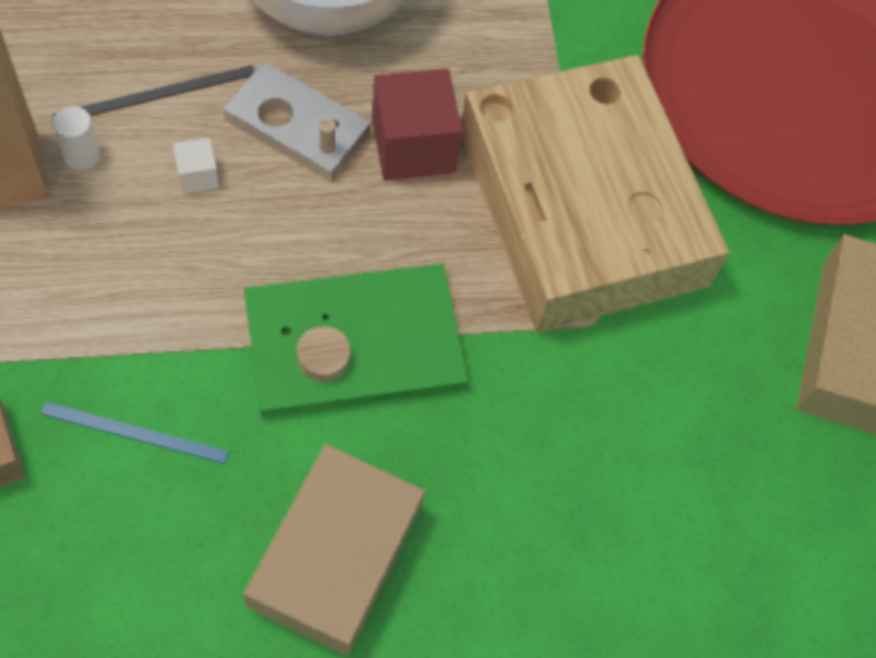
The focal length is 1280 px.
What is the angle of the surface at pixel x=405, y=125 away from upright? 89 deg
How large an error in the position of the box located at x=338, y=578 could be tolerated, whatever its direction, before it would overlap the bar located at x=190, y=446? 5.8cm
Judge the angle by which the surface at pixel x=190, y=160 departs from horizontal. 0 deg
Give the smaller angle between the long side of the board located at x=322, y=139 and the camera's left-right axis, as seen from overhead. 32 deg
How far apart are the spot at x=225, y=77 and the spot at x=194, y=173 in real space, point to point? 10.0cm
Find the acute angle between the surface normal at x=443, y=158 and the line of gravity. 90 deg
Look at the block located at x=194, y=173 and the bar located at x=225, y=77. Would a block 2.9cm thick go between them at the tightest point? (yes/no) Yes
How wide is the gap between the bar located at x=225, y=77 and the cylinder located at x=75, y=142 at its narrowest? 1.8cm
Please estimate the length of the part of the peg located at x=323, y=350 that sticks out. 1.3cm
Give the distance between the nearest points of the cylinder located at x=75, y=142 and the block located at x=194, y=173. 5.4cm
